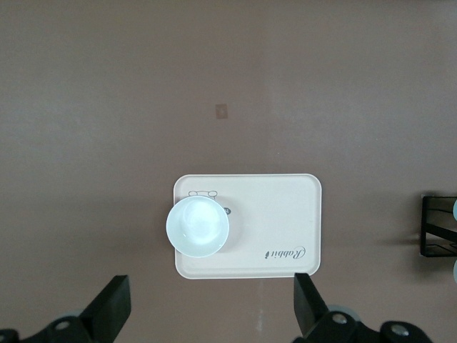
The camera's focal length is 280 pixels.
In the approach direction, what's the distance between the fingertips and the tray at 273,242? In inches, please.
16.3 in

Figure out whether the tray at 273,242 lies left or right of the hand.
right

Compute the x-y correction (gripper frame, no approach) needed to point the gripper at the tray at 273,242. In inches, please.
4.0 in to the right and 4.7 in down

